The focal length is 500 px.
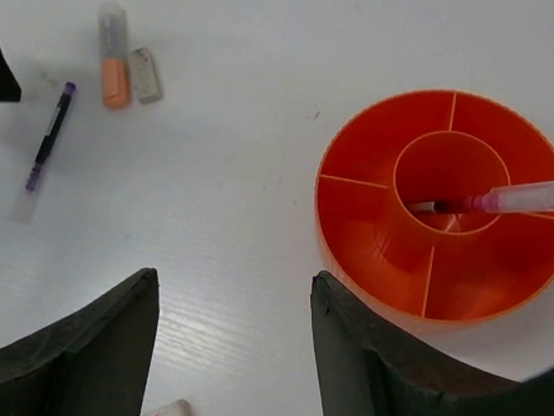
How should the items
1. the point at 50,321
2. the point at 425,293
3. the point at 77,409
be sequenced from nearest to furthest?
1. the point at 77,409
2. the point at 425,293
3. the point at 50,321

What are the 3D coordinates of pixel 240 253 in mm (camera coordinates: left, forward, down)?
(29, 391, 36)

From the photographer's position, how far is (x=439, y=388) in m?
0.064

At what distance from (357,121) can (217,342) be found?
0.190 metres

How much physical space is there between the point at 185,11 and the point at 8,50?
0.603 feet

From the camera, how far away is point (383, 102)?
0.320 meters

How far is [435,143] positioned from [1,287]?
0.353 m

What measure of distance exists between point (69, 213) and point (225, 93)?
0.172m

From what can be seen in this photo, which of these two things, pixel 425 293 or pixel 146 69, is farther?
pixel 146 69

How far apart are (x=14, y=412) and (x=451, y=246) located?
0.252 metres

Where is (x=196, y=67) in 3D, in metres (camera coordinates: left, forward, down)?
(0.075, 0.457, -0.130)

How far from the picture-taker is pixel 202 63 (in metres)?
0.458

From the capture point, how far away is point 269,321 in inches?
14.61

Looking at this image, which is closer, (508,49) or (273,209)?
(273,209)

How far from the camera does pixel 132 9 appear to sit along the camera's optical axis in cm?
48.8

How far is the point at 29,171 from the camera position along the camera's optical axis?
0.433 m

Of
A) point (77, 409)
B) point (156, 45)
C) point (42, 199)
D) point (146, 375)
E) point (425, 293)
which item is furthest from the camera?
point (156, 45)

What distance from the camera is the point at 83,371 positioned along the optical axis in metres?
0.084

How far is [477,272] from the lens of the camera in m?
0.344

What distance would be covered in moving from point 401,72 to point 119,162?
25.9cm

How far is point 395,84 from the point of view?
0.434m

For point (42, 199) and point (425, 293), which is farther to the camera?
point (42, 199)

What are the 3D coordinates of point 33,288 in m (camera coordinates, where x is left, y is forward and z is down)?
(0.201, 0.394, 0.066)
